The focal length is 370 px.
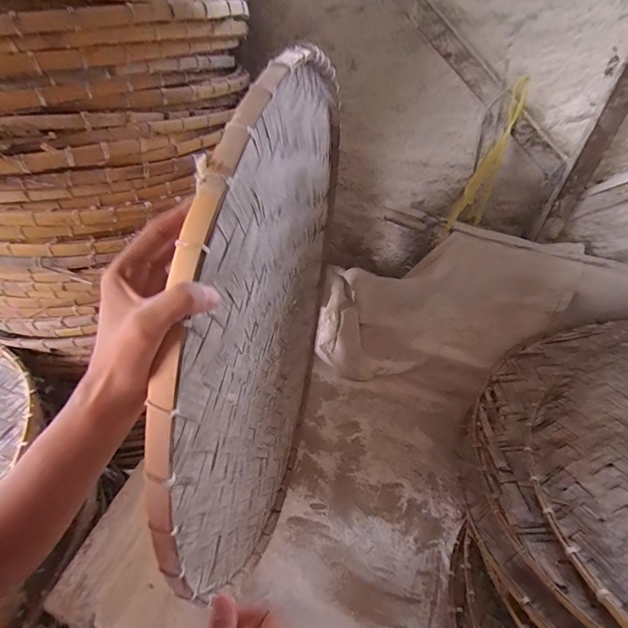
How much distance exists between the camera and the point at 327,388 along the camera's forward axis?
3.252ft

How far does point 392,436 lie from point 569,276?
1.933 feet

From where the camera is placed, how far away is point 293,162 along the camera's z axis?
1.502 ft

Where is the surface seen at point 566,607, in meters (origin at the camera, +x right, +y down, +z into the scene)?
(0.322, 0.375, 0.476)

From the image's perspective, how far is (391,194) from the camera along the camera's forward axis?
1.097 meters

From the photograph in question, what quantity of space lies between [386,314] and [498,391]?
13.36 inches

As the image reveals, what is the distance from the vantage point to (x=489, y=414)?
0.765 metres

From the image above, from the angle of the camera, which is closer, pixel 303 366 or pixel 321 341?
pixel 303 366

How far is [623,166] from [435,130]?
1.473 feet

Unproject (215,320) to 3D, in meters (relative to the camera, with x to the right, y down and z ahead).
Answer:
(-0.083, 0.005, 0.313)

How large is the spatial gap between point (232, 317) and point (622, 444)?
65.8cm

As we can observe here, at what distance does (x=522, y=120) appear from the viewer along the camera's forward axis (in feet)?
2.776

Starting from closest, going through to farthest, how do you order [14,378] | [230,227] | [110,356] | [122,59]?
[110,356]
[230,227]
[122,59]
[14,378]

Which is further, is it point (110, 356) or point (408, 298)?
point (408, 298)

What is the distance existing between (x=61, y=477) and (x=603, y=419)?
0.785 metres

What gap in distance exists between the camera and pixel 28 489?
26.3cm

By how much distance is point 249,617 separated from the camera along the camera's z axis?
0.338 m

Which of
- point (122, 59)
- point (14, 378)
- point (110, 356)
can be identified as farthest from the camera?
point (14, 378)

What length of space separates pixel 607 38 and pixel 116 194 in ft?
3.360

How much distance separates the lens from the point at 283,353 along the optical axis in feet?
2.338

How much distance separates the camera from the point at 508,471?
652mm

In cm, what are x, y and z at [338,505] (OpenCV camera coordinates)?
(4.8, 38.5, 75.0)
